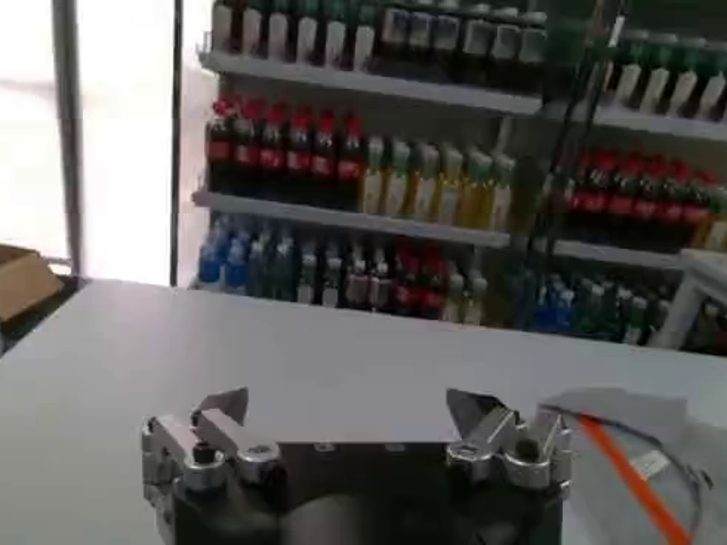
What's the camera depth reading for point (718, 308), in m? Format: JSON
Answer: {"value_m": 1.54}
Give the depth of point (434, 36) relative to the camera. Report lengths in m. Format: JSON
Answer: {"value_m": 1.27}
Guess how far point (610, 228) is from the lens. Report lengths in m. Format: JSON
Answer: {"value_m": 1.45}
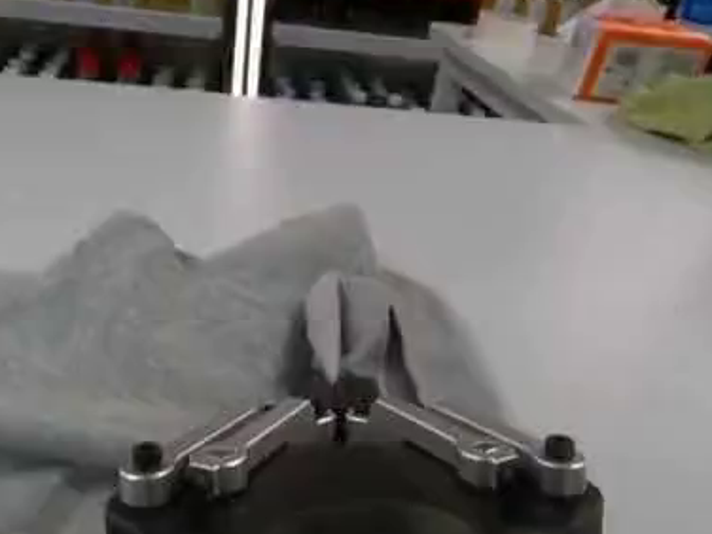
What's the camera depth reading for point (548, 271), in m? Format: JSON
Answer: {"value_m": 0.36}
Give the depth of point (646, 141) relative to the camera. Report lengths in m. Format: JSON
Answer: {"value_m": 0.64}
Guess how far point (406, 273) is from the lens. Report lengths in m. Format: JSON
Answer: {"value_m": 0.33}
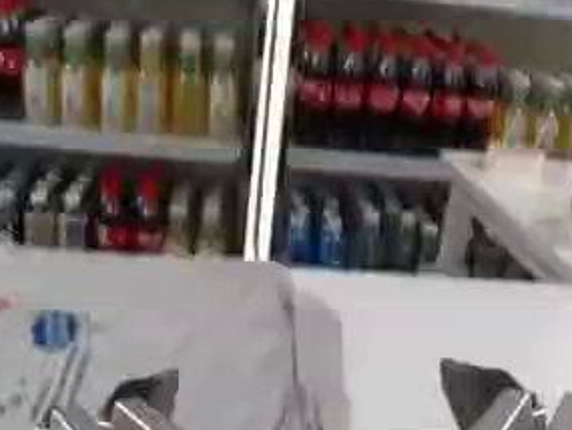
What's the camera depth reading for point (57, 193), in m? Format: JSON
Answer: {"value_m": 1.45}
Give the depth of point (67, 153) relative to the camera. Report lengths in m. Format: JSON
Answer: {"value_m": 1.57}
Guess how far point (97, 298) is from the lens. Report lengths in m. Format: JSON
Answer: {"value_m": 0.55}
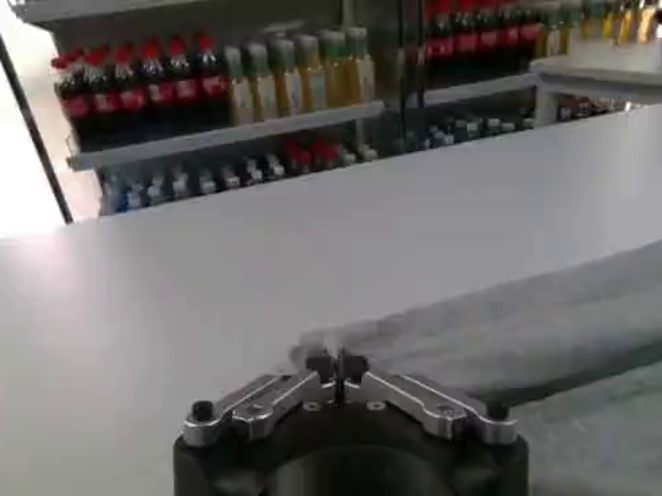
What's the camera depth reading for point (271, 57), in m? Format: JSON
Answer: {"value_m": 1.25}
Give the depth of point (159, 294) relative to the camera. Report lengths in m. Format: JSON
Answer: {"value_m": 0.34}
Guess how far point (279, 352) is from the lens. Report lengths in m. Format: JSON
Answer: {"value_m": 0.27}
